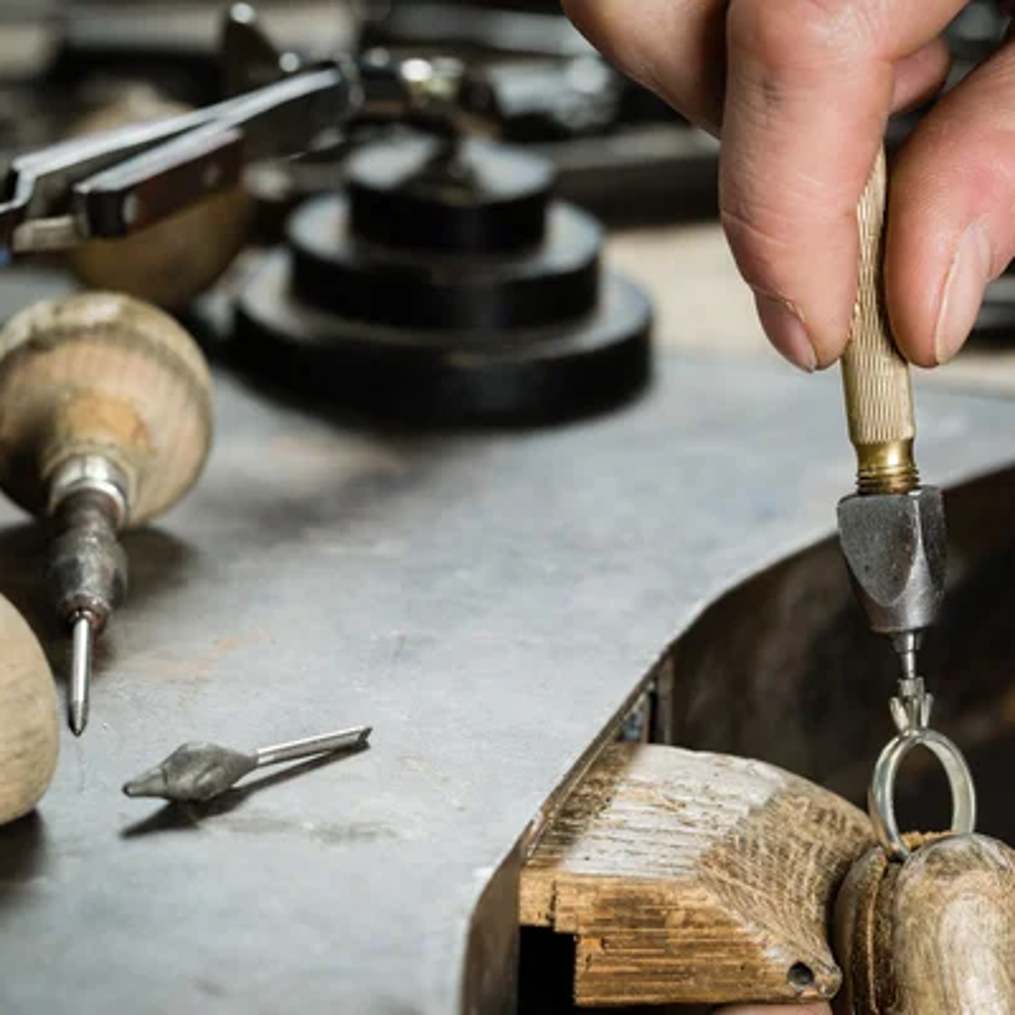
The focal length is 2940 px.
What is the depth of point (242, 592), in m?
0.559
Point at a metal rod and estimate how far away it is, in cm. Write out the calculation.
Position in the image: (79, 671)
Opposite edges: (77, 734), (85, 615)
Span in the image = sqrt((85 - 77)^2 + (734 - 615)^2) = 119 px
Physical span: about 2.1 cm
Distance = focal length * physical span / span in the image = 2940 * 2.1 / 119 = 51.9 cm
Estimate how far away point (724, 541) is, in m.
0.603
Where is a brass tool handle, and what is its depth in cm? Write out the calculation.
Position in the image: (876, 364)
Opposite edges: (876, 153), (884, 491)
Span in the image = sqrt((884 - 876)^2 + (491 - 153)^2) = 338 px
Physical span: about 5.9 cm
Distance = focal length * physical span / span in the image = 2940 * 5.9 / 338 = 51.3 cm
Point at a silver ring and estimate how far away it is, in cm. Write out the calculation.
Position in the image: (889, 780)
Opposite edges: (881, 841), (950, 739)
Span in the image = sqrt((950 - 881)^2 + (841 - 739)^2) = 123 px
Physical span: about 2.1 cm
Distance = focal length * physical span / span in the image = 2940 * 2.1 / 123 = 50.2 cm
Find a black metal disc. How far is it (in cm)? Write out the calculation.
Position in the image: (445, 359)
Opposite edges: (232, 343), (648, 369)
Span in the image = sqrt((648 - 232)^2 + (369 - 343)^2) = 417 px
Physical span: about 9.7 cm
Distance = focal length * physical span / span in the image = 2940 * 9.7 / 417 = 68.4 cm
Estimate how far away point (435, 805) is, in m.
0.480
